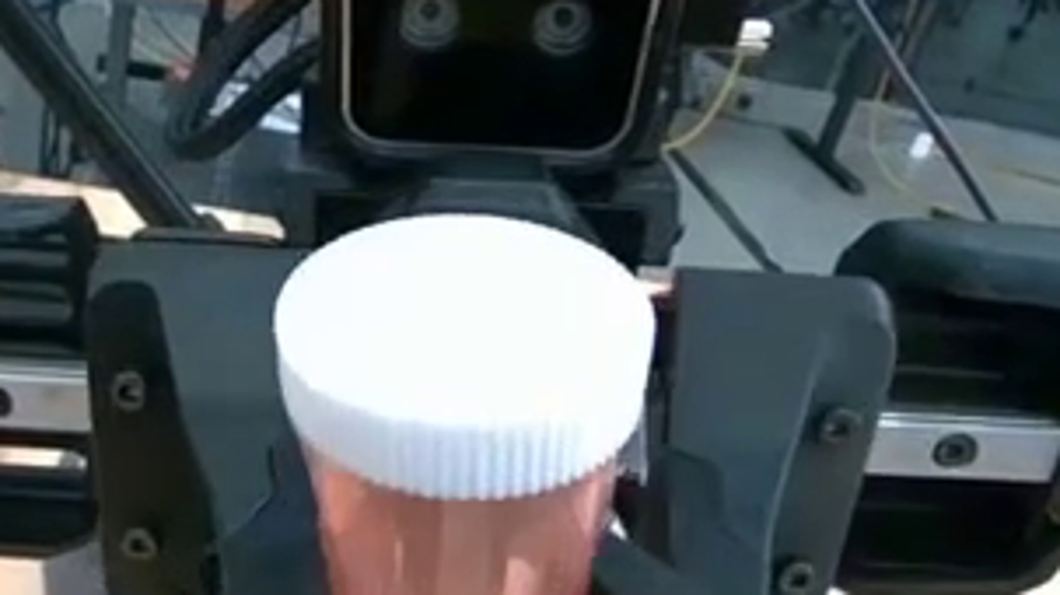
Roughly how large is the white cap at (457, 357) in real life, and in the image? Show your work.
Actual span ≈ 2.5 cm
Edge pixels: (278, 357), (648, 357)
Span in pixels = 648 - 278 = 370 px
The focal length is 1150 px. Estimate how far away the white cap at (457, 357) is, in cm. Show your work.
Depth = focal length · actual span / span in pixels = 1150 · 2.5 / 370 = 7.8 cm
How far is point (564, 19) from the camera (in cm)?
16.2
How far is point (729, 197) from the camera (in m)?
3.658
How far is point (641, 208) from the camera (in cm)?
17.0
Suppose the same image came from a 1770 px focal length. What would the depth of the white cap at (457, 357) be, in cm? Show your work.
Depth = focal length · actual span / span in pixels = 1770 · 2.5 / 370 = 12.0 cm
